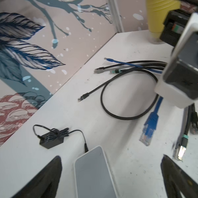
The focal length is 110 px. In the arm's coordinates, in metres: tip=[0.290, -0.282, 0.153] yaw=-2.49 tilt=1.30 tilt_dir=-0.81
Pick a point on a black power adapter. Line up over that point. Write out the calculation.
Black power adapter: at (51, 138)
Going straight down, the gripper lands at: (139, 191)
Offset right in the image: about -0.176 m
Offset up in the image: about 0.093 m
Image right, in the arm's axes = (cos(yaw), sin(yaw)) = (cos(-2.49), sin(-2.49)) = (-0.795, -0.606)
Image up, in the arm's axes = (-sin(yaw), cos(yaw)) = (0.606, -0.795)
Move = offset right * image right + offset up * image up = -0.176 * (-0.795, -0.606) + 0.093 * (0.606, -0.795) = (0.196, 0.033) m
Target = tip + move = (0.290, -0.282) + (0.196, 0.033) = (0.486, -0.249) m
Length of the move = sqrt(0.196^2 + 0.033^2) = 0.199 m
Already lined up (within 0.02 m)? 0.199 >= 0.02, so no
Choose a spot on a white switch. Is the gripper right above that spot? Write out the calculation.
White switch: at (94, 173)
Going straight down, the gripper lands at: (139, 191)
Offset right in the image: about -0.076 m
Offset up in the image: about 0.028 m
Image right, in the arm's axes = (cos(yaw), sin(yaw)) = (cos(-2.49), sin(-2.49)) = (-0.795, -0.606)
Image up, in the arm's axes = (-sin(yaw), cos(yaw)) = (0.606, -0.795)
Move = offset right * image right + offset up * image up = -0.076 * (-0.795, -0.606) + 0.028 * (0.606, -0.795) = (0.077, 0.024) m
Target = tip + move = (0.290, -0.282) + (0.077, 0.024) = (0.367, -0.258) m
Length of the move = sqrt(0.077^2 + 0.024^2) = 0.081 m
Lined up (within 0.02 m)? 0.081 >= 0.02, so no
